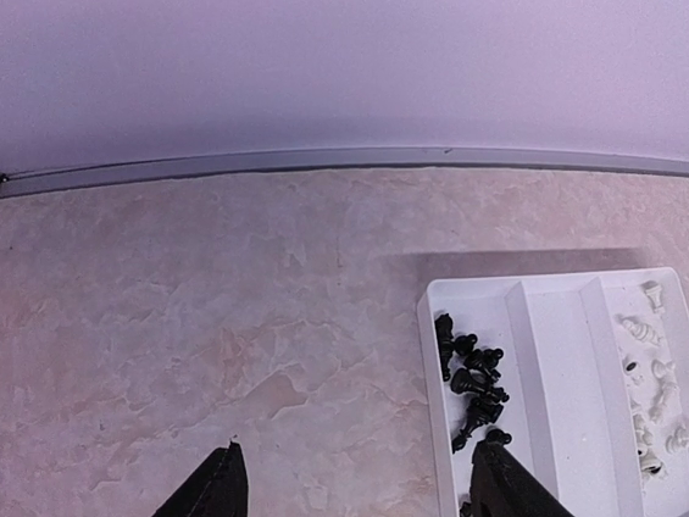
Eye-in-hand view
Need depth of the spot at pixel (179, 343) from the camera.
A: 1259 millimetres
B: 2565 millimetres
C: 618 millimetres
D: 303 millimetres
D
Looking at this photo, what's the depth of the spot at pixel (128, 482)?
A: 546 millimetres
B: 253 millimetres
B
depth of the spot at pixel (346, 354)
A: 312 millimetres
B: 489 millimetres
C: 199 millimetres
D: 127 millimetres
A
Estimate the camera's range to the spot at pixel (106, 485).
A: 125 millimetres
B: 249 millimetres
B
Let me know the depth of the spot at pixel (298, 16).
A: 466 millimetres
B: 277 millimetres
B
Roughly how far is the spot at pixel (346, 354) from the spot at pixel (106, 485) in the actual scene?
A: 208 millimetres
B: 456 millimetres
A
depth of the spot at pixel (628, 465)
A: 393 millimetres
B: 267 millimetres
B
